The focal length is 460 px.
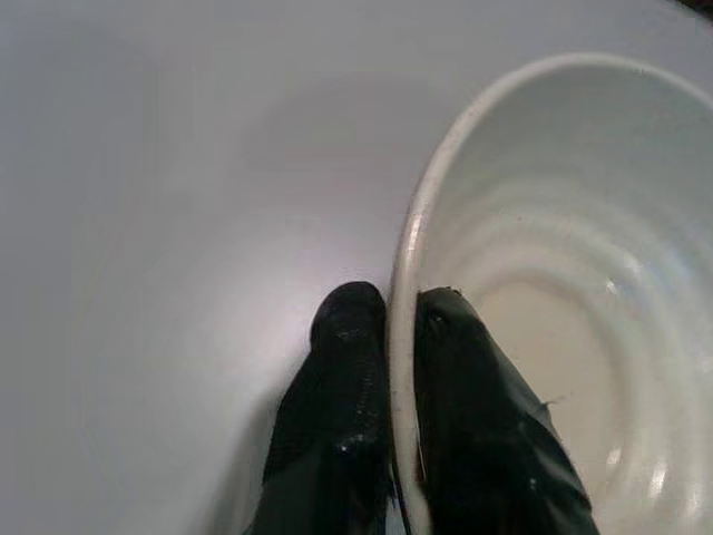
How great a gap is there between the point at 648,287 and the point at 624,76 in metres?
0.08

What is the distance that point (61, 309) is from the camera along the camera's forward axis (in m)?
0.13

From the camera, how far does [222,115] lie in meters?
0.17

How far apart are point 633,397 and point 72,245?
0.19 m

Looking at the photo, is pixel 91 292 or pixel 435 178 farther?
pixel 91 292

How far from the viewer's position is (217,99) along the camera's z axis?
0.565ft

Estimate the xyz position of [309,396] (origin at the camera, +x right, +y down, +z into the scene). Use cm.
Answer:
(-0.7, 1.8, 6.5)

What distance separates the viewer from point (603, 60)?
0.11 meters

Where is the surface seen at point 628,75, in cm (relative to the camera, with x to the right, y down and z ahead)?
(6.6, -4.7, 11.2)

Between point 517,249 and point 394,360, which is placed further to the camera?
point 517,249

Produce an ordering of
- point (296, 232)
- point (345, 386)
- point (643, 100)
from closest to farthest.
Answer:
point (345, 386), point (643, 100), point (296, 232)

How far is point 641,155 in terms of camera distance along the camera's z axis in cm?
13.7

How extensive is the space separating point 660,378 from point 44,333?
0.629 feet

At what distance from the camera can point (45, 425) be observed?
11.9 centimetres

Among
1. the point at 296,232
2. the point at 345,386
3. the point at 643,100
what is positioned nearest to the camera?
the point at 345,386

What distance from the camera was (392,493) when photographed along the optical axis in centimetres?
6.7

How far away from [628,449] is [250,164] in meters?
0.16

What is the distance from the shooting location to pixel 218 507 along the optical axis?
0.407 ft

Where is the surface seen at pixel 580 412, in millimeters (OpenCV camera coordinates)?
(71, 47, 146)

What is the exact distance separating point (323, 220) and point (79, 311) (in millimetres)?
82

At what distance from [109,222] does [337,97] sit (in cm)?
10.1

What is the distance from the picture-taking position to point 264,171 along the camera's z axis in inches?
6.59
